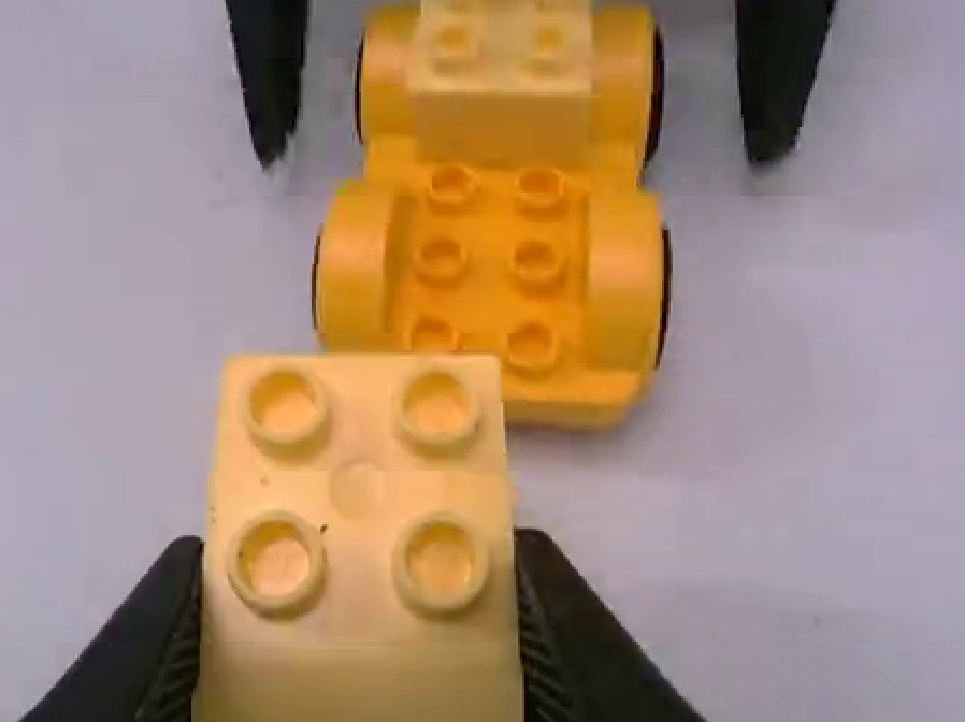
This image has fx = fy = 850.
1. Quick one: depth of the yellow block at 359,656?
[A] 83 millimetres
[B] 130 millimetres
[A] 83 millimetres
